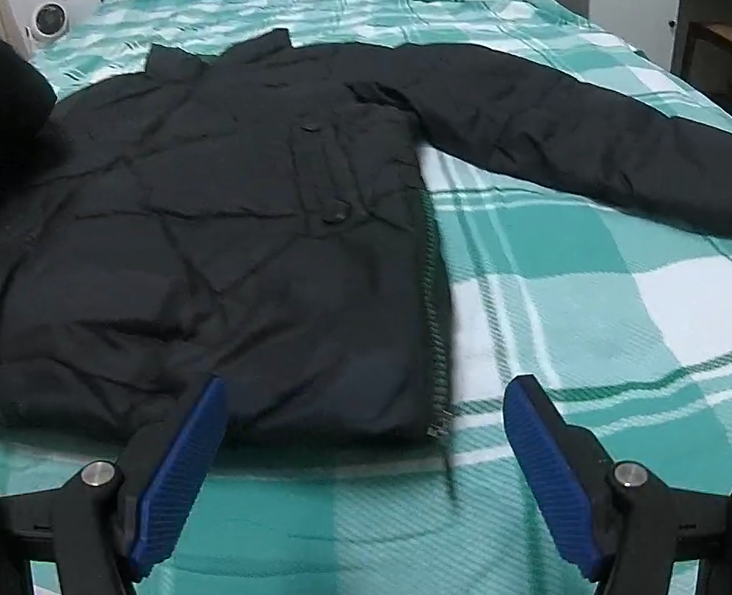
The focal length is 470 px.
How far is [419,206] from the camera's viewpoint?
0.24 m

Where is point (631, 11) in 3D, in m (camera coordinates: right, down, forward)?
(1.041, -1.076, 1.346)

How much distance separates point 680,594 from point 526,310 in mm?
166

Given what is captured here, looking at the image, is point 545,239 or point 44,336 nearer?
point 44,336

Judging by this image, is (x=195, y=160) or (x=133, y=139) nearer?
(x=195, y=160)

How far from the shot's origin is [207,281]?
211 mm

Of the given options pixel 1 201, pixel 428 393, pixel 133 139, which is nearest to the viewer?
pixel 428 393

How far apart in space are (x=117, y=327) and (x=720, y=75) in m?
2.62

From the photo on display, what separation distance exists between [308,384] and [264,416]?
2.0cm

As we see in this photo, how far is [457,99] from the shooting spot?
36.8 centimetres

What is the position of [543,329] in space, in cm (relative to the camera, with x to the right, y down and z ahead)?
(9.2, 1.8, 23.3)

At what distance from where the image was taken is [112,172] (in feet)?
0.97

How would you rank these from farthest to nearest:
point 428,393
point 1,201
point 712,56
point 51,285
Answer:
point 712,56 → point 1,201 → point 51,285 → point 428,393

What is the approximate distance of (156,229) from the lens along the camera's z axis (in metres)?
0.24

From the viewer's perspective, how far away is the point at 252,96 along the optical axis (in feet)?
1.45

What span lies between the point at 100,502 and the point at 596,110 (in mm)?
432

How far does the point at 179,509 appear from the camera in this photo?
79mm

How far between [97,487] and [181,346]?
12.9 centimetres

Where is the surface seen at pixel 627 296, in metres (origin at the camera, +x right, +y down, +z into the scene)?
(0.150, 0.002, 0.241)

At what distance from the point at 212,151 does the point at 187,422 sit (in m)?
0.25

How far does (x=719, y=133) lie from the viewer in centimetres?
30.6

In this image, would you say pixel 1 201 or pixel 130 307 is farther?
pixel 1 201

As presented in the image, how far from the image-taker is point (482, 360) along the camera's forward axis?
22.3cm
